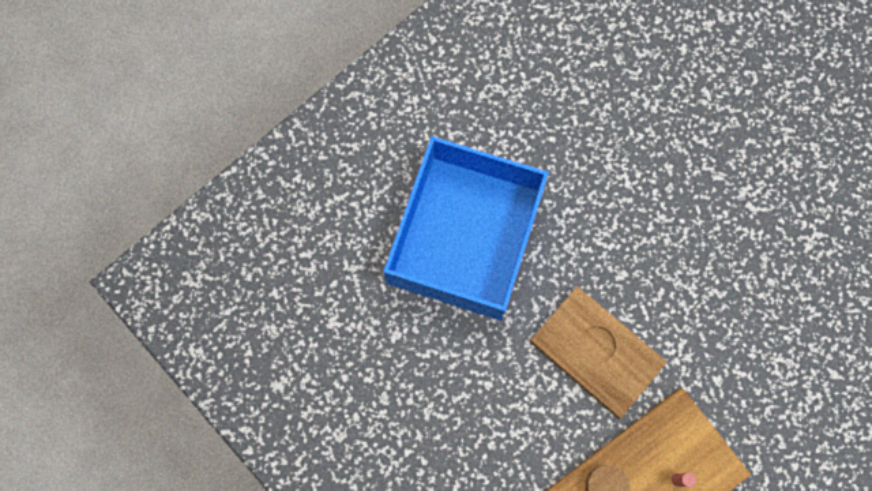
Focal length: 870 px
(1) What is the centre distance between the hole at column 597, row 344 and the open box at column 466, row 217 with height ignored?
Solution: Roughly 0.11 m.
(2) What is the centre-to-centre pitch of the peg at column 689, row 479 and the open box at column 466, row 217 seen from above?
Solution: Roughly 0.20 m.
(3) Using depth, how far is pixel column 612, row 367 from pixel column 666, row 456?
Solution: Roughly 0.06 m.
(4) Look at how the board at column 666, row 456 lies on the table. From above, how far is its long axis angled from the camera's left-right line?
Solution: Roughly 36 deg.
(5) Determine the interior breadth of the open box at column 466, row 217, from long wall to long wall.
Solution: Roughly 0.07 m.
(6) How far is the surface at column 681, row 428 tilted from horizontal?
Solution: Roughly 0 deg.
